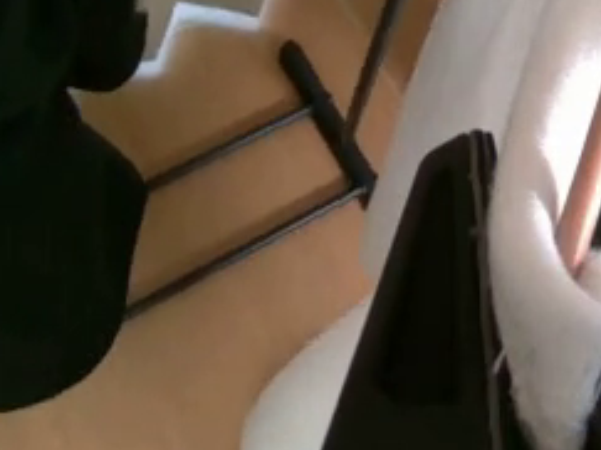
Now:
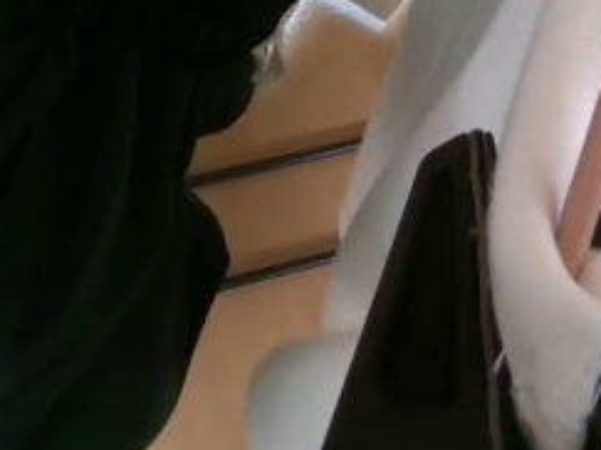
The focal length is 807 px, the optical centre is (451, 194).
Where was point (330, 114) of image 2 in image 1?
[223, 112]
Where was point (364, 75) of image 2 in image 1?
[246, 68]
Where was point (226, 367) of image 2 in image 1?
[186, 373]
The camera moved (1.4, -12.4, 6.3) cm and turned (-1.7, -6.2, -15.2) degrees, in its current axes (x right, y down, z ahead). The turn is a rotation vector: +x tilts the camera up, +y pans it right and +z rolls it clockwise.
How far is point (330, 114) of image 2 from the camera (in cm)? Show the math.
Same point in image 1: (223, 112)
Lens distortion: small
With the camera's turn undone = (223, 112) rotated by (1.7, 6.2, 15.2) degrees = (345, 46)
Disparity in y = 46 - 114 = -68 px
Pixels from centre = 46 - 194 = -148 px
Depth = (focal length · move down - pixels from centre · move ahead) / disparity = (807 · (-12.4) - (-148) · 6.3) / (-68) = (-10006.8 - (-932.4)) / (-68) = -9074.4 / (-68) = 133.4 cm
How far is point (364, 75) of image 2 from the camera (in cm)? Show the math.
Same point in image 1: (246, 68)
Lens distortion: small
With the camera's turn undone = (246, 68) rotated by (1.7, 6.2, 15.2) degrees = (377, 9)
Disparity in y = 9 - 75 = -66 px
Pixels from centre = 9 - 194 = -185 px
Depth = (focal length · move down - pixels from centre · move ahead) / disparity = (807 · (-12.4) - (-185) · 6.3) / (-66) = (-10006.8 - (-1165.5)) / (-66) = -8841.3 / (-66) = 134.0 cm
